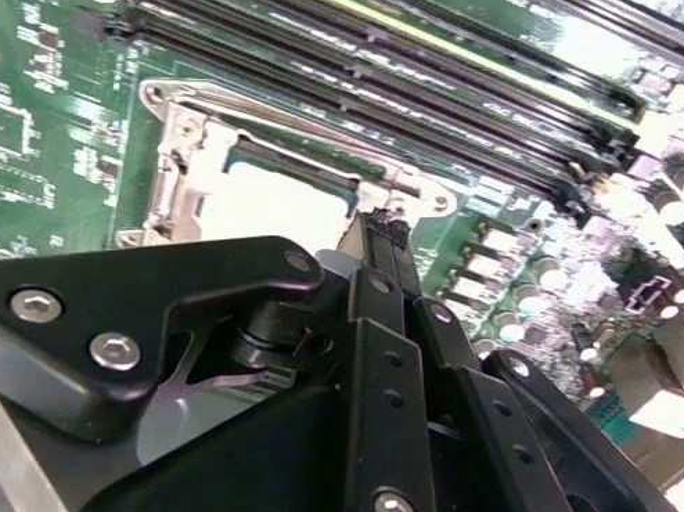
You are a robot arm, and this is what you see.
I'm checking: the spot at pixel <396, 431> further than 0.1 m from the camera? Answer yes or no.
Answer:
no
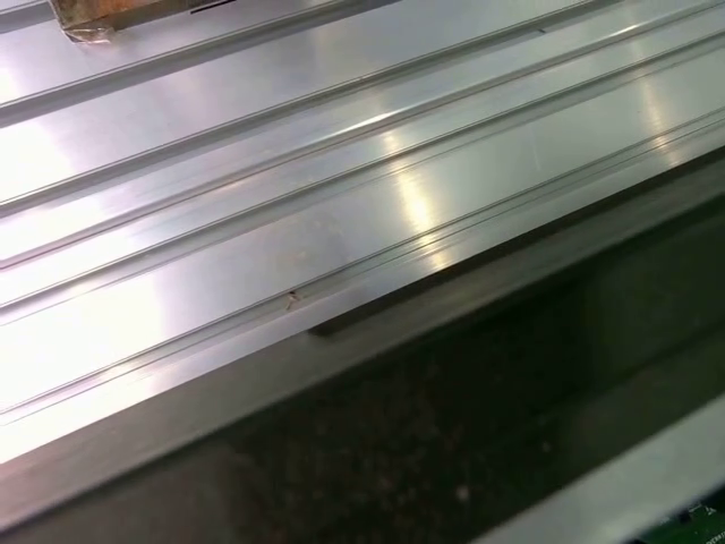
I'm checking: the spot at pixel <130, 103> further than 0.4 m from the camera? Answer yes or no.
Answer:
no
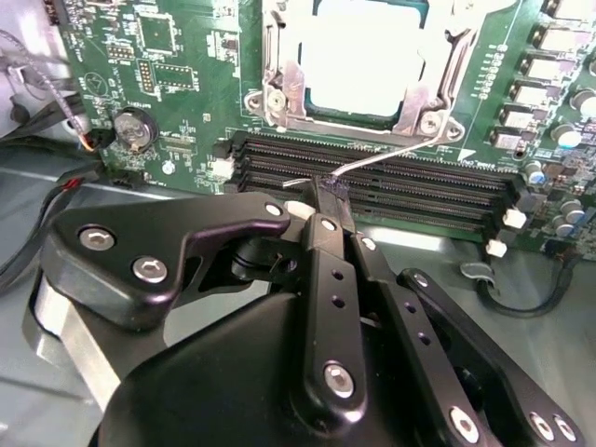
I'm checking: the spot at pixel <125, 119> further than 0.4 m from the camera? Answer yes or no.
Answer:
no
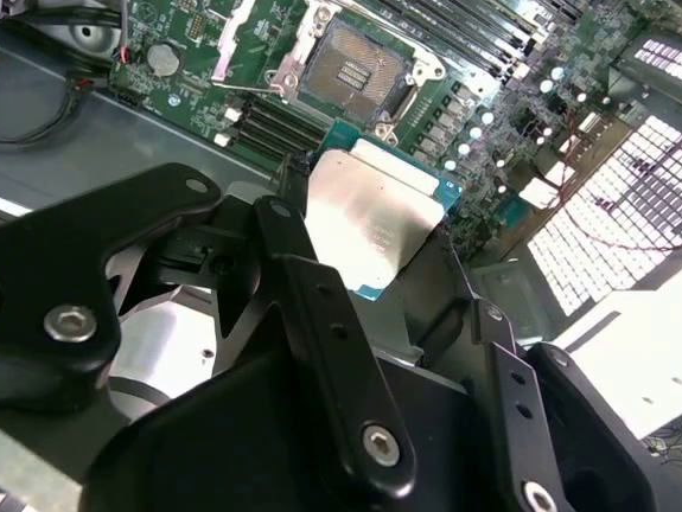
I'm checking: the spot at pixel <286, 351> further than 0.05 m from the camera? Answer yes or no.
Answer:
yes
